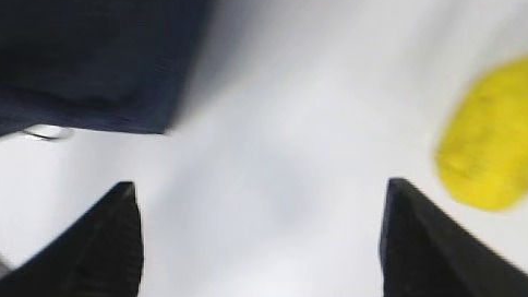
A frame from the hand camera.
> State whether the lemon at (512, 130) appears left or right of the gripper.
Confirmed: right.
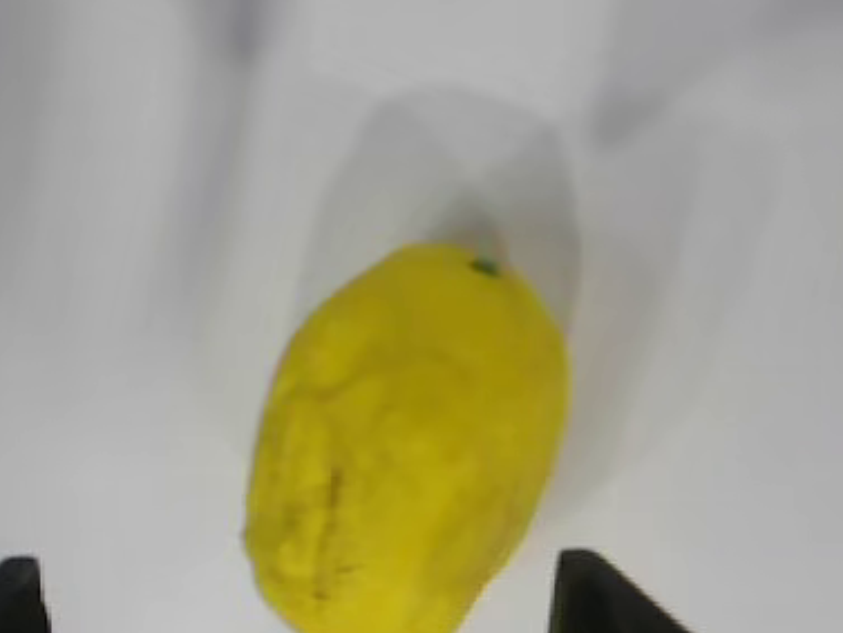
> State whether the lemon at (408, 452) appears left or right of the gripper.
Confirmed: right.
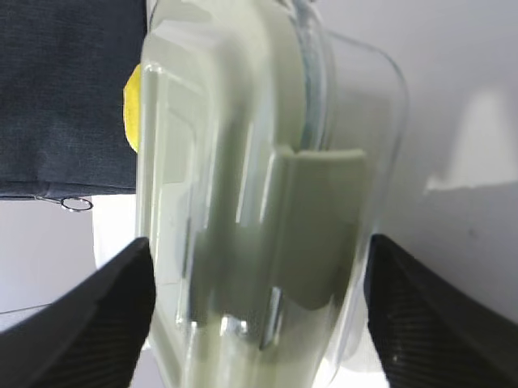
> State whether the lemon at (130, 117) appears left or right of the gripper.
Confirmed: left.
